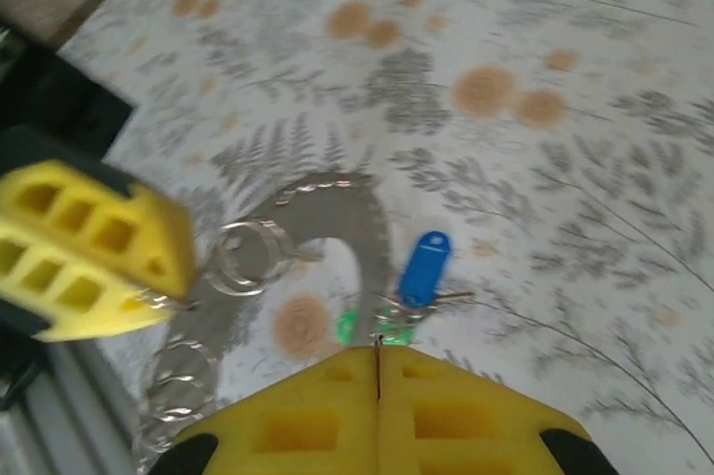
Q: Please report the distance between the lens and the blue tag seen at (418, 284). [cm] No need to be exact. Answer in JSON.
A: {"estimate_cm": 30}
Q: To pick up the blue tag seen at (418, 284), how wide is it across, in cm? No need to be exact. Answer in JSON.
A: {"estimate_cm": 2}
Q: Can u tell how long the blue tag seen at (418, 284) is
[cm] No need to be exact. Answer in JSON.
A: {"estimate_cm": 5}
